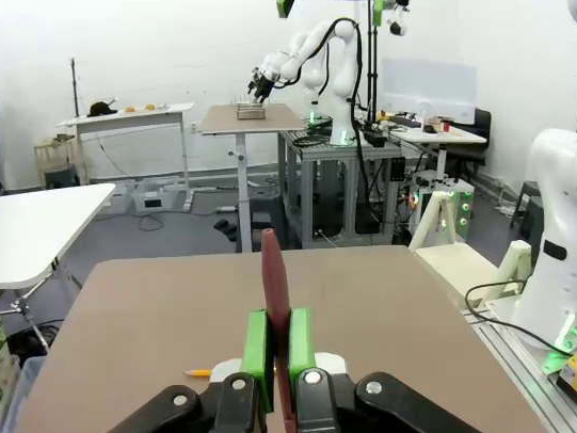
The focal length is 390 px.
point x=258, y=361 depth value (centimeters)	12.1
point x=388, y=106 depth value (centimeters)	243.8
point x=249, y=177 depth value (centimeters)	390.4
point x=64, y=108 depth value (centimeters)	340.3
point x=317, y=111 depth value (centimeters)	313.5
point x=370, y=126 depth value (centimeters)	255.5
